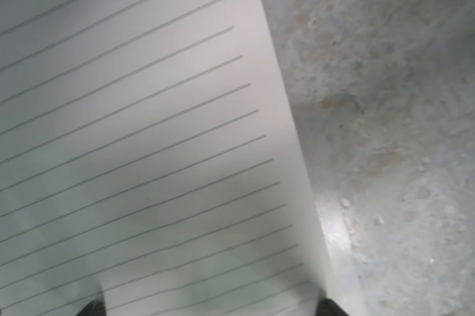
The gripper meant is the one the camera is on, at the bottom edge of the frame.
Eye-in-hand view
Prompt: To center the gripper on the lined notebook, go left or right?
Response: left

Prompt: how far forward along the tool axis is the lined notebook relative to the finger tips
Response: ~2.0 cm

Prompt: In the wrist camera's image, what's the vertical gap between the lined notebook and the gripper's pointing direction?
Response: 5.0 cm up

